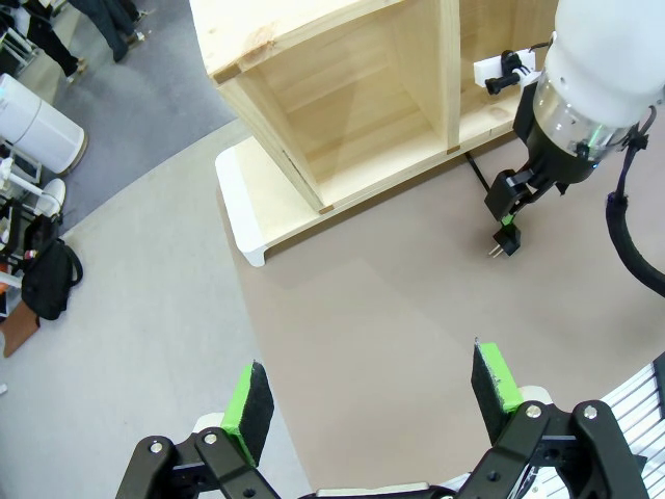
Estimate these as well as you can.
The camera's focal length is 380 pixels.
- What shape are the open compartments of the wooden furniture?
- They are box-shaped, with flat sides and straight edges.
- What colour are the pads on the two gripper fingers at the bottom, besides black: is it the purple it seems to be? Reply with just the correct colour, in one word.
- Green
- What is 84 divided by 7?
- 84 divided by 7 is 12.
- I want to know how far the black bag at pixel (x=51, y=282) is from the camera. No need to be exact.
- It's roughly 166 cm from the lens.
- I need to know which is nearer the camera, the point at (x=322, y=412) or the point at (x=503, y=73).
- The point at (x=503, y=73) is closer to the camera.
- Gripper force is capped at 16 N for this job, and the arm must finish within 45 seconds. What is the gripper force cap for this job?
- The gripper force is capped at 16 N.
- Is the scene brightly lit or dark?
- The scene is brightly lit.
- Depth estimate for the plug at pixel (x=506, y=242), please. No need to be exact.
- About 45 cm.
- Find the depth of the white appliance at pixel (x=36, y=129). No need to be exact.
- The white appliance at pixel (x=36, y=129) sits about 167 cm away.
